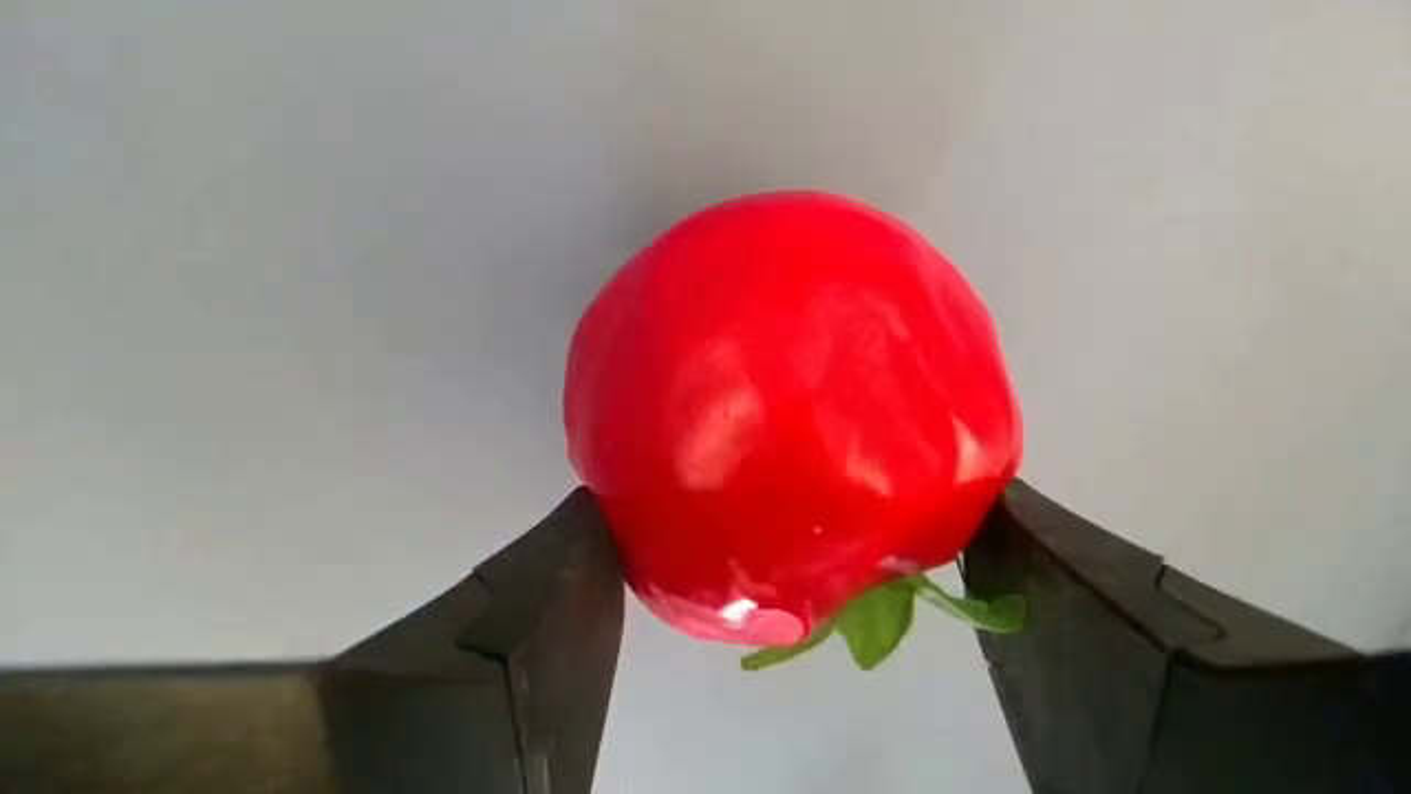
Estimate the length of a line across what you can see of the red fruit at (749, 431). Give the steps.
Actual span: about 5.9 cm
Opposite edges: (567, 436), (1021, 425)
Span in pixels = sqrt((1021 - 567)^2 + (436 - 425)^2) = 454 px
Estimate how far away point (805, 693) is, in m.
0.19
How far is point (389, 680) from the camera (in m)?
0.04
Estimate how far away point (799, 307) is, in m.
0.08
